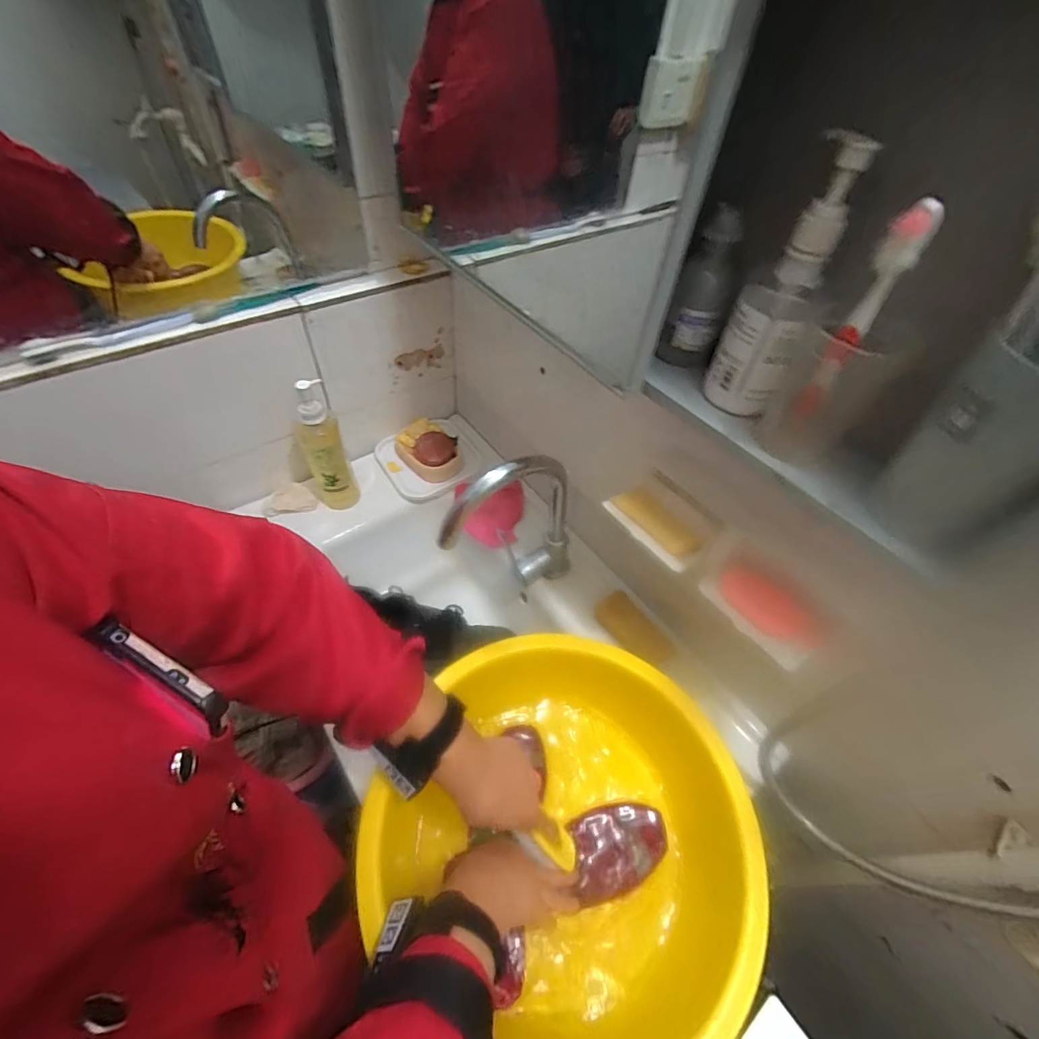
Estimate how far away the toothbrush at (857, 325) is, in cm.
28.4
